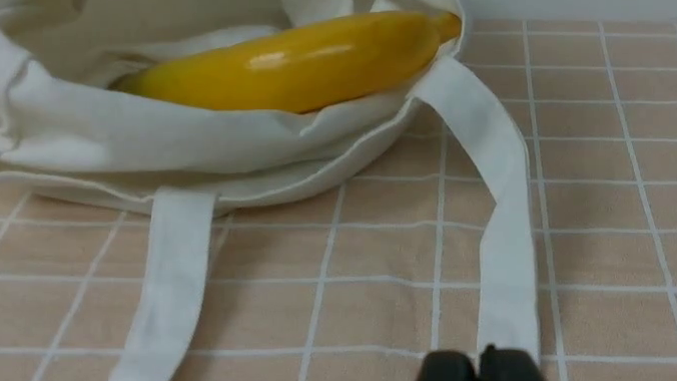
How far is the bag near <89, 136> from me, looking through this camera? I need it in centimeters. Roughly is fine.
40 centimeters.
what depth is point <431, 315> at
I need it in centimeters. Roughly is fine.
37 centimeters.
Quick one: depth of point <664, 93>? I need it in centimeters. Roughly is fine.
52 centimeters.
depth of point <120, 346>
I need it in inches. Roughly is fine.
14 inches.
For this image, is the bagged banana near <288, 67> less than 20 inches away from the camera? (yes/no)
Yes.
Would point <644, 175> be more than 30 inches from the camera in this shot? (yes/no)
No.
